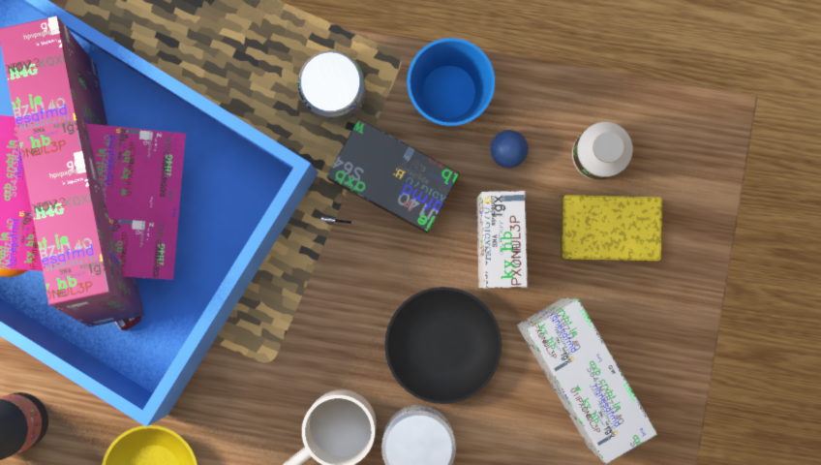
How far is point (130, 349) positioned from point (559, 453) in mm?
463

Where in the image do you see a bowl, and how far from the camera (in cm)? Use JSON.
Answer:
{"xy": [442, 345], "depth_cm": 212.6}

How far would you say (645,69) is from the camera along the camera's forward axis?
2.953 metres

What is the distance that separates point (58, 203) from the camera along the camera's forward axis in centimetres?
188.6

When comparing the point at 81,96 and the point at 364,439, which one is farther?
the point at 364,439

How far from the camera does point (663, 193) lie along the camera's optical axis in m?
2.134

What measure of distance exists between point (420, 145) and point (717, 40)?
37.30 inches

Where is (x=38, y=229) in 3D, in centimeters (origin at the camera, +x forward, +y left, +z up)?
(188.3, 34.6, 0.3)

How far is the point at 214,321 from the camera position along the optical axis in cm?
198.5

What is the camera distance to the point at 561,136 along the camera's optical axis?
2136 millimetres

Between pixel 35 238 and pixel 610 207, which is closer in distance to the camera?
pixel 35 238

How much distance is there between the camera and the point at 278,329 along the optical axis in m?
2.130

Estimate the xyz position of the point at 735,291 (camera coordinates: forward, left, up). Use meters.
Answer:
(2.945, -0.472, -0.085)

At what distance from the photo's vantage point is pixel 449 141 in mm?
2135

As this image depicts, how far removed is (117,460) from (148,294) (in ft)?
0.579

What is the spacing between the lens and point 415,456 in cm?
201.8

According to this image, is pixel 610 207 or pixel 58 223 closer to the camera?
pixel 58 223

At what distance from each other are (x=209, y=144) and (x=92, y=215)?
273 mm

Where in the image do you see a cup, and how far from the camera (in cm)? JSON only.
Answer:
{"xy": [450, 81], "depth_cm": 213.3}
